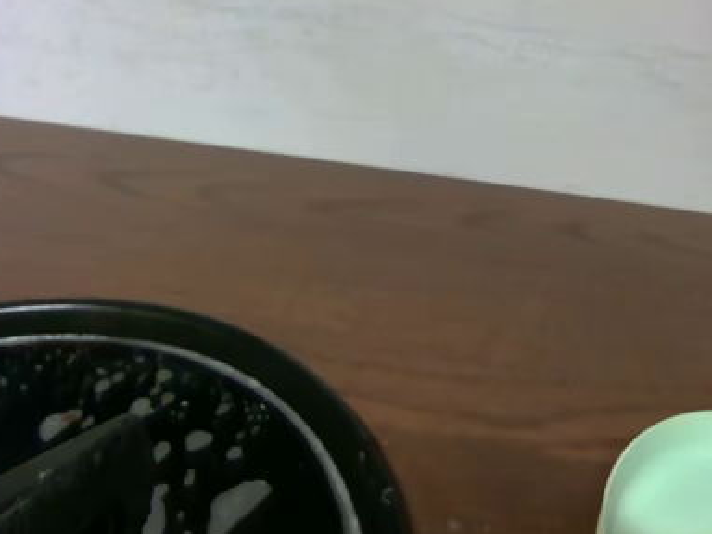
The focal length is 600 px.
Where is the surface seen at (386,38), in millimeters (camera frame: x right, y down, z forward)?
(31, -222, 578)

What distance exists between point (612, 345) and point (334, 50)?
0.386 m

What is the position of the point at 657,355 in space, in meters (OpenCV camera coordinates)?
(0.207, 0.061, 0.390)

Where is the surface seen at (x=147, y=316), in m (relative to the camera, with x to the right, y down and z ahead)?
(-0.121, 0.029, 0.378)

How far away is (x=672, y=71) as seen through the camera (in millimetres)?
530

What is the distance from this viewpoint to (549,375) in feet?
1.218

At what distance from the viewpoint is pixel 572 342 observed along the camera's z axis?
0.400 metres

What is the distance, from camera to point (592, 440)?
1.068ft

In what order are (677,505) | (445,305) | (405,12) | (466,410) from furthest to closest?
(405,12)
(445,305)
(466,410)
(677,505)

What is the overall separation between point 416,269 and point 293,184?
0.607ft

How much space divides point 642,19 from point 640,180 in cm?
16.2

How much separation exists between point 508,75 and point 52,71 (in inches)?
18.54

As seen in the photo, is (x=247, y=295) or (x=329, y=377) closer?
(x=329, y=377)

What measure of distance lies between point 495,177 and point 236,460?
0.430 metres

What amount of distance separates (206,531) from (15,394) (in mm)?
137

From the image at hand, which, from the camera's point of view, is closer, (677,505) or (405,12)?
(677,505)

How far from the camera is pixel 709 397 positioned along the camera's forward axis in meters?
0.355

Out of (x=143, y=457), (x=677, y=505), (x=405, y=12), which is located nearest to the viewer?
(x=143, y=457)

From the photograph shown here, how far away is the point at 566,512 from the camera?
0.286 metres

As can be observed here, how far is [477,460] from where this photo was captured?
0.313 m

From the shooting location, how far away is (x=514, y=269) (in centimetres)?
48.0

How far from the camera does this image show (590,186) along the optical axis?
60.6 centimetres

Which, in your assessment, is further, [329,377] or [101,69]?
[101,69]
